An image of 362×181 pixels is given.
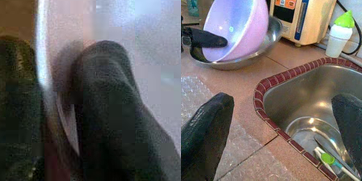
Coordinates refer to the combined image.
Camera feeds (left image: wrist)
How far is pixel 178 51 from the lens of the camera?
0.124 metres

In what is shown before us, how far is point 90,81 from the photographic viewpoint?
0.079 metres

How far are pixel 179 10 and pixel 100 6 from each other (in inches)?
1.25

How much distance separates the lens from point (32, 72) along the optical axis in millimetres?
78

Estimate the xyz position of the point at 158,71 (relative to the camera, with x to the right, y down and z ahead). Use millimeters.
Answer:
(24, -7, 124)

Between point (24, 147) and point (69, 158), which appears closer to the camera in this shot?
point (24, 147)

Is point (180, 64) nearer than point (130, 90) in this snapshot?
No

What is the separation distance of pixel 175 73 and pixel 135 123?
0.208ft

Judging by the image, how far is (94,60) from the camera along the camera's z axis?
3.40 inches

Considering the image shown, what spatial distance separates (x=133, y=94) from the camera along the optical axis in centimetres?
7.6

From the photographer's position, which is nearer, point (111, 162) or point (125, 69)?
point (111, 162)

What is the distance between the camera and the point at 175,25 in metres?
0.121

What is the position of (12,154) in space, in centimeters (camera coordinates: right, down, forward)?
(-1.4, 1.2, 5.9)

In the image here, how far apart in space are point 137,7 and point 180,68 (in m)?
0.028

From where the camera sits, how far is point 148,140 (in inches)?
2.59

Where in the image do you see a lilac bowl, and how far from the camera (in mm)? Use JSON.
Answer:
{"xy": [176, 19], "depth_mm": 121}

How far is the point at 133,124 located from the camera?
68 mm
